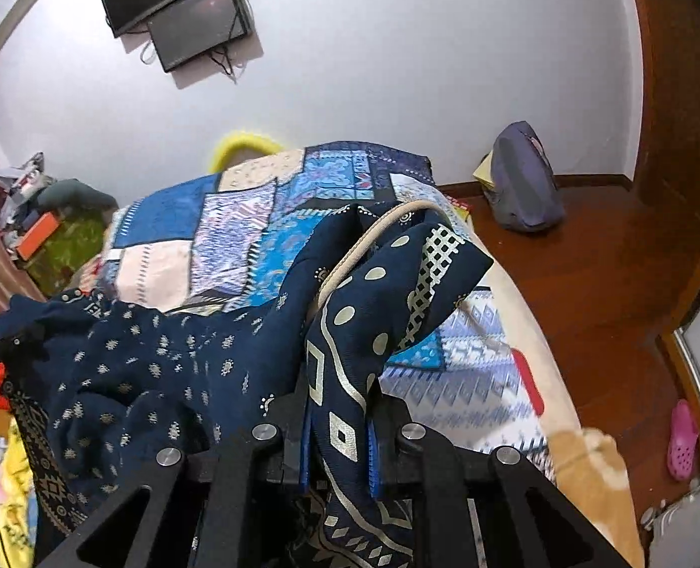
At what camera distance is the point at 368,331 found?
9.2cm

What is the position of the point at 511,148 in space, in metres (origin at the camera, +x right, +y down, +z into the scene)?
(0.665, -0.559, 1.062)

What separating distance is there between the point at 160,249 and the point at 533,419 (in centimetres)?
64.5

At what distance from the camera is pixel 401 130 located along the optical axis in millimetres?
1190

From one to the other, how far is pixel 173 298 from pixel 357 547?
539 millimetres

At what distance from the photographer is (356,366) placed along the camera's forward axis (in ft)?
0.287

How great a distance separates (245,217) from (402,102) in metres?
0.923

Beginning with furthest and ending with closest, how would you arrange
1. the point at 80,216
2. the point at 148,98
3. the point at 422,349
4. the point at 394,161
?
the point at 80,216 → the point at 148,98 → the point at 394,161 → the point at 422,349

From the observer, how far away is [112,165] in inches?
45.90

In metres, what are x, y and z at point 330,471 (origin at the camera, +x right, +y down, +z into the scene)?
(-0.005, 0.051, 0.073)

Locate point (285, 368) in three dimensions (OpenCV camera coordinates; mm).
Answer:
(-23, 30, 106)

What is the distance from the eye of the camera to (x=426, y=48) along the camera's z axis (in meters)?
0.931

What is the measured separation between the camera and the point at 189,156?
3.976 ft

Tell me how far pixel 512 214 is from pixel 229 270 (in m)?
1.083

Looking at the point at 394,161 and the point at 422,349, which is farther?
the point at 394,161

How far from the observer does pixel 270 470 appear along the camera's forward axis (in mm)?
63

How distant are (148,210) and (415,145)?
108.5 centimetres

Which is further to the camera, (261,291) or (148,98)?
(148,98)

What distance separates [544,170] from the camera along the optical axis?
103.3cm

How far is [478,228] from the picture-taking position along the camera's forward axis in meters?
1.203

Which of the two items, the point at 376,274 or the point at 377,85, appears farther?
the point at 377,85

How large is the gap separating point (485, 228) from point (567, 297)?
1.496 feet

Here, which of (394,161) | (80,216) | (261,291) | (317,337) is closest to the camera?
(317,337)
